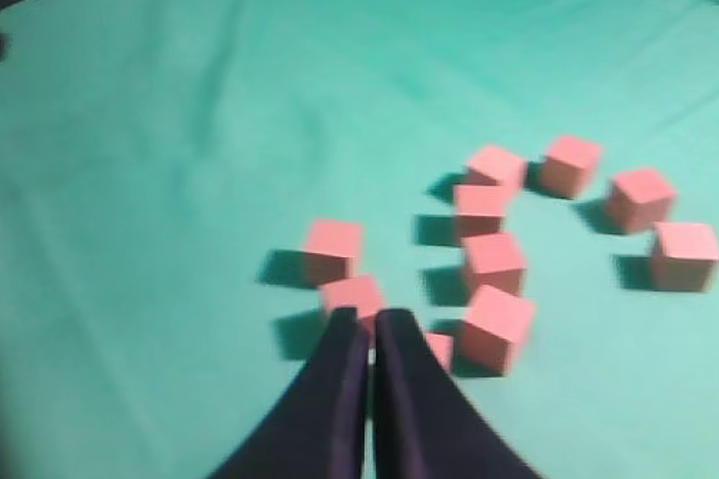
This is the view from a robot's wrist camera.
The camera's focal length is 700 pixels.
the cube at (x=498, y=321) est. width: 0.03 m
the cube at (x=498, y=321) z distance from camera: 0.37 m
